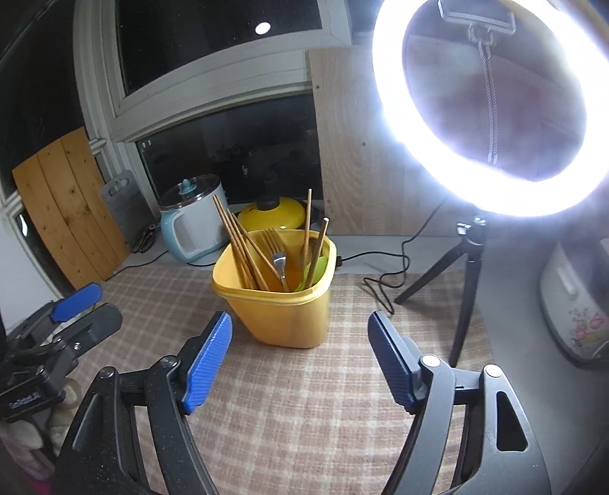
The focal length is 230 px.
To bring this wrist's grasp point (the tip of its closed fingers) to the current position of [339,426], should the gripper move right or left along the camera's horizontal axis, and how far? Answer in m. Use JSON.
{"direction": "right", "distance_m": 0.047}

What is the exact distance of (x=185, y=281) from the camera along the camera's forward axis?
47.4 cm

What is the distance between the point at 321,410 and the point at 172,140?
0.740m

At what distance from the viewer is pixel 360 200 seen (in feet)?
1.559

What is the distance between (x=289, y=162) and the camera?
1.874ft

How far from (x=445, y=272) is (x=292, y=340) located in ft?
1.028

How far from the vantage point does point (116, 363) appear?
1.031 ft

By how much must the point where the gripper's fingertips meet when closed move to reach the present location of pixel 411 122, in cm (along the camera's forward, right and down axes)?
(6.1, 11.1, -16.8)

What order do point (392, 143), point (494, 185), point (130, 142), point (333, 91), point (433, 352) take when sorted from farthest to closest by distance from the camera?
point (130, 142) > point (392, 143) > point (333, 91) > point (433, 352) > point (494, 185)

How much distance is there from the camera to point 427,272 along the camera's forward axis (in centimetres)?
29.4

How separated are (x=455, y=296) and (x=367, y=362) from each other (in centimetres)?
20.4

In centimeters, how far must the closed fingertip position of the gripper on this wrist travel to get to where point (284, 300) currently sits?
10.5

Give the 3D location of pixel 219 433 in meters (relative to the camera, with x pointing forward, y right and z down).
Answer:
(0.231, -0.109, 0.243)

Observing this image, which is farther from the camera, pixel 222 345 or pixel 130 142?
pixel 130 142

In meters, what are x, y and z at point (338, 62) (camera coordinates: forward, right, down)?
(0.325, 0.071, -0.353)

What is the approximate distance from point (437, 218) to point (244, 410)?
0.518 m

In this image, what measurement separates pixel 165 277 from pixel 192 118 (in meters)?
0.415

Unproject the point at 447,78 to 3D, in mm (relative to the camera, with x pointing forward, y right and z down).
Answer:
(139, 137, -162)

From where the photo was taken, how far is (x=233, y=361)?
0.321 m

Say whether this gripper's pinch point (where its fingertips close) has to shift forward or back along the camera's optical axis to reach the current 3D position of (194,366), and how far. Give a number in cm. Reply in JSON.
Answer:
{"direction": "back", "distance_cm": 5.6}

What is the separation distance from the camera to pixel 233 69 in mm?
373

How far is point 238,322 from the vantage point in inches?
14.92

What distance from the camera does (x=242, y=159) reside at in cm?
58.4

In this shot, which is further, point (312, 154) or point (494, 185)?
point (312, 154)

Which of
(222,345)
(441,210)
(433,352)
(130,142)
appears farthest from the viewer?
(130,142)

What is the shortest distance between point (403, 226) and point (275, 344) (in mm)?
366

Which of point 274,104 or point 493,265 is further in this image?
point 274,104
